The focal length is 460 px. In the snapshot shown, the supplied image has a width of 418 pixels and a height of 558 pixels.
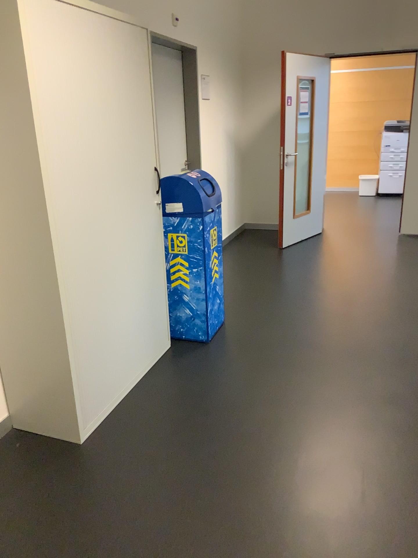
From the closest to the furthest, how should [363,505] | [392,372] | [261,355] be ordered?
[363,505] < [392,372] < [261,355]

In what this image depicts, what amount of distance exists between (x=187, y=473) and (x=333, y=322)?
1.73m

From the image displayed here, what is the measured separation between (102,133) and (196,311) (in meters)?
1.36

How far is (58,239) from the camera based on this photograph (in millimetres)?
1862

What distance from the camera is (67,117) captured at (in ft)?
6.08

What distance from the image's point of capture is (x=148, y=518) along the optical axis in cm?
172

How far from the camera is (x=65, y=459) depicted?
203cm

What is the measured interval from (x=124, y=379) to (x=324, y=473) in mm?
1128

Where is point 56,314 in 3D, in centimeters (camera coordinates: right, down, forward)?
(-64, 17, 194)

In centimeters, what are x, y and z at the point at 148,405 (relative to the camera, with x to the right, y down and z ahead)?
(-31, 69, 240)

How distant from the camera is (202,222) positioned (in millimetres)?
2953

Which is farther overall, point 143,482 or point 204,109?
point 204,109

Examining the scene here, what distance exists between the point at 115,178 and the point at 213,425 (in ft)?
4.19

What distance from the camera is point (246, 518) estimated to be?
1.71 metres

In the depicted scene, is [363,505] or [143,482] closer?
[363,505]

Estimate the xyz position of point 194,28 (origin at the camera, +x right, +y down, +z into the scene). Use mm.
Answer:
(-124, -2116, 4008)

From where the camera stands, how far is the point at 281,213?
4984mm

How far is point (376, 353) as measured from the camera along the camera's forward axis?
112 inches

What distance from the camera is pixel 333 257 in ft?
15.6

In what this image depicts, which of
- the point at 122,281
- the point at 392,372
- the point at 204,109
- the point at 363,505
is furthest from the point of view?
the point at 204,109

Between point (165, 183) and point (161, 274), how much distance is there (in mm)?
551

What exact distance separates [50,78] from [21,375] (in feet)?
4.25

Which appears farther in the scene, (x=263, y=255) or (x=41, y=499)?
(x=263, y=255)
